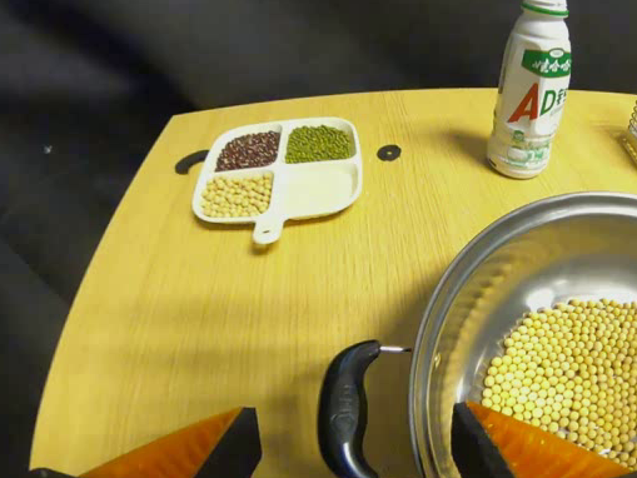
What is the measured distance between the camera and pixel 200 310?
0.29 meters

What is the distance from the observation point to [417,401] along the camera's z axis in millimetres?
156

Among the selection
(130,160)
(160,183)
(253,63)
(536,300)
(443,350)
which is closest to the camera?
(443,350)

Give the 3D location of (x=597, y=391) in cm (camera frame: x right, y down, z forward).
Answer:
(18.0, 11.6, 19.8)

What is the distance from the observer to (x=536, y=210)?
0.721ft

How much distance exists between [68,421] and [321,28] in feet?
1.91

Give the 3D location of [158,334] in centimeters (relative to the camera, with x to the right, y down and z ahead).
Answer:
(-12.2, 8.2, 28.0)

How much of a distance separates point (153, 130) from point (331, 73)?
290mm

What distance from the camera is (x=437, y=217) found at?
33.6 centimetres

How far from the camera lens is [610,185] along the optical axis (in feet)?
1.09

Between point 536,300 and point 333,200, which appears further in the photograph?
point 333,200

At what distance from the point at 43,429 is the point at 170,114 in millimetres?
505

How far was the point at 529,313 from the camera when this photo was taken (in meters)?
0.25

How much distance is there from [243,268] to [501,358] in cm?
20.9

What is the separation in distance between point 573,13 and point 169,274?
2.316 ft

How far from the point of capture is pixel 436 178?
376 mm

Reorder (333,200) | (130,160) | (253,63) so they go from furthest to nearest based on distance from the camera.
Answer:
(130,160)
(253,63)
(333,200)

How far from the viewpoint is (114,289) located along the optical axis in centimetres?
31.7

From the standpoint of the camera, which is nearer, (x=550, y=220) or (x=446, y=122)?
(x=550, y=220)

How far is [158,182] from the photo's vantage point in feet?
1.40

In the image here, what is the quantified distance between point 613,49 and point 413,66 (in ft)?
1.28

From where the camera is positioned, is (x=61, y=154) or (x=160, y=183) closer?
(x=160, y=183)

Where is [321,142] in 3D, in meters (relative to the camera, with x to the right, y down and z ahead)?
(0.002, -0.115, 0.408)
